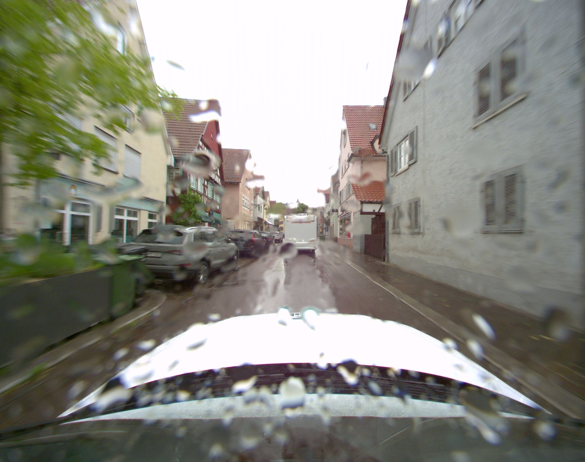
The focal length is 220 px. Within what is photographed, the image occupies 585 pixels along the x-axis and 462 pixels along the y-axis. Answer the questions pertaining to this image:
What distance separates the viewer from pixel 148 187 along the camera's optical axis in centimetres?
1162

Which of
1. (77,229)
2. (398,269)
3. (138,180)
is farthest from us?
(77,229)

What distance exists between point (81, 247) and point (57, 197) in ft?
19.1

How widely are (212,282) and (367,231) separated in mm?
11766

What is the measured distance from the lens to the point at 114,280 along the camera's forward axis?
12.0 feet

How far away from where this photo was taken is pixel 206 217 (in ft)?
53.2

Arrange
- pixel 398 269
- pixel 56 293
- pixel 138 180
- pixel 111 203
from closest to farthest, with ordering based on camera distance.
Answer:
pixel 56 293
pixel 398 269
pixel 111 203
pixel 138 180

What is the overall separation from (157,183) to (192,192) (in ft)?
9.37

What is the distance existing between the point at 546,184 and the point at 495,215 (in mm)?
1035

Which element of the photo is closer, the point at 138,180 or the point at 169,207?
the point at 138,180

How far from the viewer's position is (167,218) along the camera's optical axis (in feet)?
46.5

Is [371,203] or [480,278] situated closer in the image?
[480,278]

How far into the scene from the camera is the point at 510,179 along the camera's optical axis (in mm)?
4292

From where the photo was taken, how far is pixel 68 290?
9.53 feet

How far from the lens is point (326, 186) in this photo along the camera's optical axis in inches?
2906

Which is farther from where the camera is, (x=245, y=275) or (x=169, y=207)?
(x=169, y=207)

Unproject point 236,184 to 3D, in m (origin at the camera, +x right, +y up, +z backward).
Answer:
(-7.48, 5.57, -27.20)

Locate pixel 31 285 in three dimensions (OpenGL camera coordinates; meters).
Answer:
(-3.06, -0.63, -2.53)

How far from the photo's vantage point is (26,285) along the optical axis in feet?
8.20

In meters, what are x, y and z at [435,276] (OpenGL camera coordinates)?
(4.17, -1.38, -6.57)

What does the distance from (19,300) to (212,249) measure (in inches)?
167

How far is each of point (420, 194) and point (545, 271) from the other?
4.25 m

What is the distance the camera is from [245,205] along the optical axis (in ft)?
103
